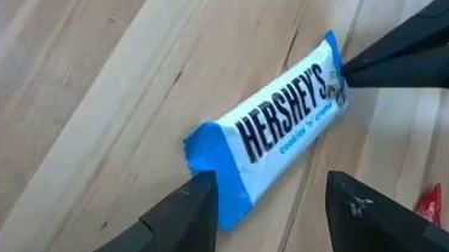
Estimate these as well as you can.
(1) Q: lateral offset of the red packet at pixel x=427, y=199 from the end effector's fingertips.
Solution: right by 11.4 cm
(2) Would the hand remain short of the red packet at pixel x=427, y=199 following a 26 cm forward move along its axis? (yes/no)
Solution: no
(3) wrist cam: the red packet at pixel x=427, y=199 above or below the jaws' center line, how far
Solution: down by 8.1 cm
